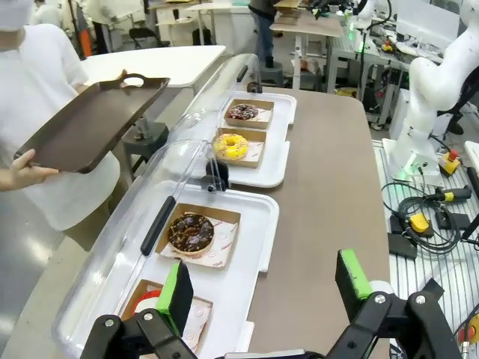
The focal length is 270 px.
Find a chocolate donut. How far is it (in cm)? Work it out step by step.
Location: (191, 232)
Opposite edges: (168, 232), (213, 232)
Apparent span = 213 - 168 = 45 px
Physical span: about 8.9 cm
Depth = focal length * physical span / apparent span = 270 * 8.9 / 45 = 53.4 cm
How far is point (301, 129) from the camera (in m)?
0.813
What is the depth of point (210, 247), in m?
0.524
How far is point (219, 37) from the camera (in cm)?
298.7
